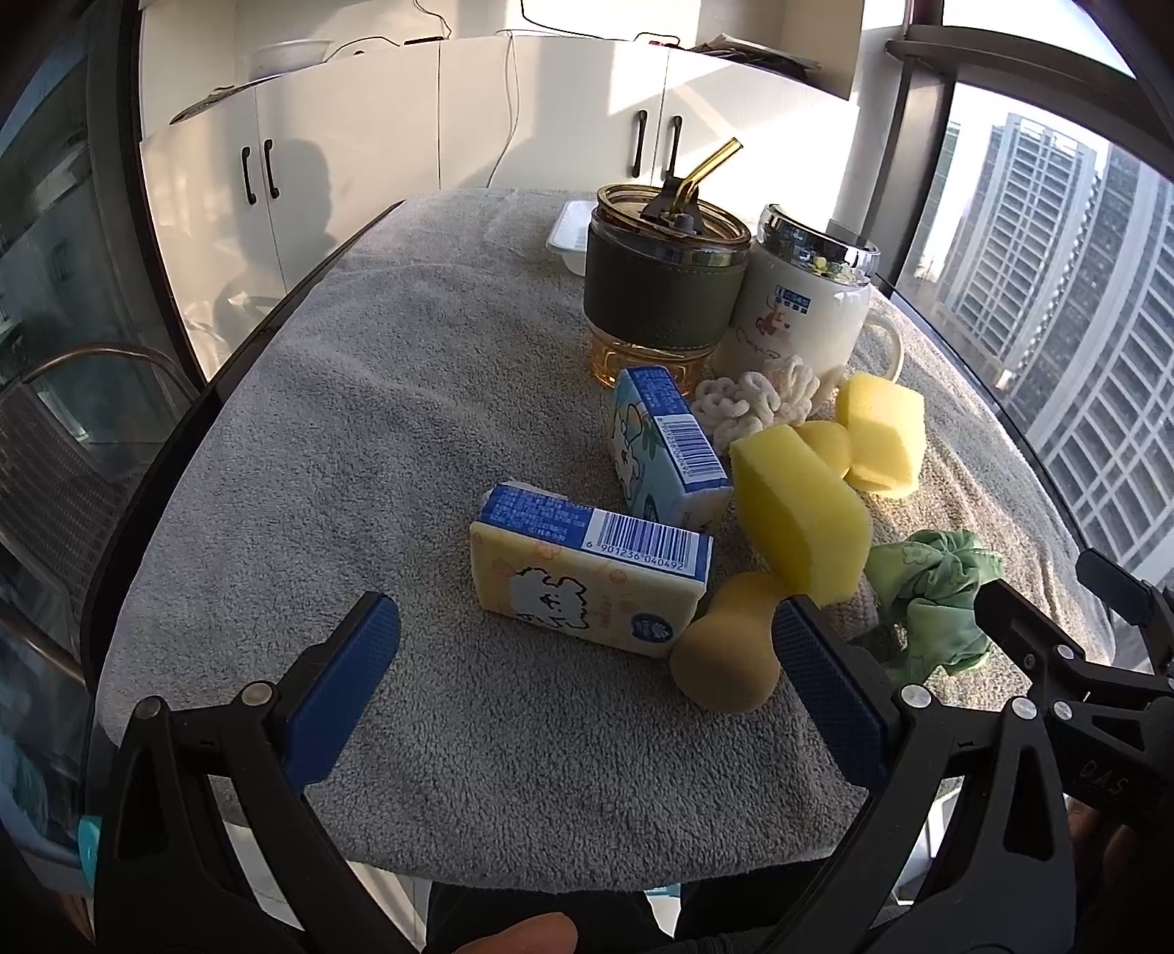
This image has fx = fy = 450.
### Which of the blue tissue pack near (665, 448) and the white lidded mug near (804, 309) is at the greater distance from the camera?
The white lidded mug

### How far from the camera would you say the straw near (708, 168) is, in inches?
7.4 inches

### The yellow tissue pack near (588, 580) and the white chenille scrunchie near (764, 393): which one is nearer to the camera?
The yellow tissue pack

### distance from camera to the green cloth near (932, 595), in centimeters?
14.3 centimeters

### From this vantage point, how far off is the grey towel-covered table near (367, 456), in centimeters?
21.7 centimeters

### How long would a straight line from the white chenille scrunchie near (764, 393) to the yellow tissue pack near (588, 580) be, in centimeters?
12.5 centimeters

